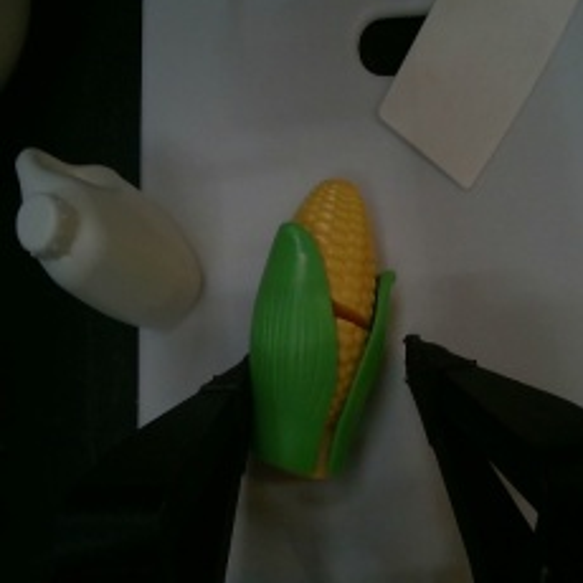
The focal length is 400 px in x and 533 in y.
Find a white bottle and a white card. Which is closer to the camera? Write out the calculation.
White bottle: pixel (105, 229), depth ~ 10.9 cm
White card: pixel (482, 89), depth ~ 16.6 cm
Depths: 10.9 < 16.6
Answer: white bottle
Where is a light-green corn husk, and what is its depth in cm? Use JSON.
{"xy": [297, 356], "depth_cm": 12.1}
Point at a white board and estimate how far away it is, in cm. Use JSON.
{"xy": [226, 128], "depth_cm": 16.6}
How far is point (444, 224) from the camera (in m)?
0.162
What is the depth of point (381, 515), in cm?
15.2
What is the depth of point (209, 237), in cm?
16.2
